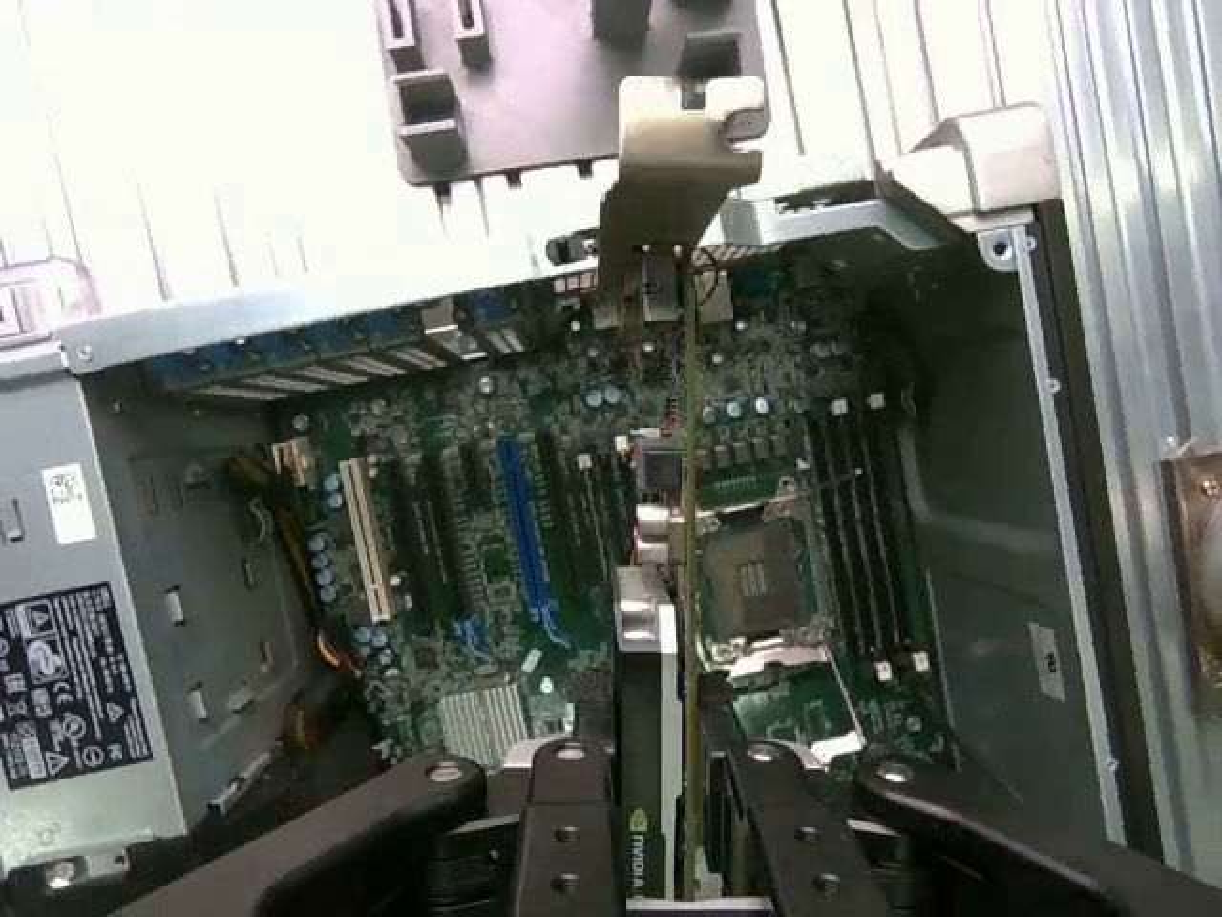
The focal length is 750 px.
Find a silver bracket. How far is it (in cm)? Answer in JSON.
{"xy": [982, 170], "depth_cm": 25.5}
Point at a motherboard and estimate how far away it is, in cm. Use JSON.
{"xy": [478, 495], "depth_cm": 40.0}
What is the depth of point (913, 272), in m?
0.32
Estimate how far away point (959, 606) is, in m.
0.38
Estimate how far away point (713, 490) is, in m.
0.41
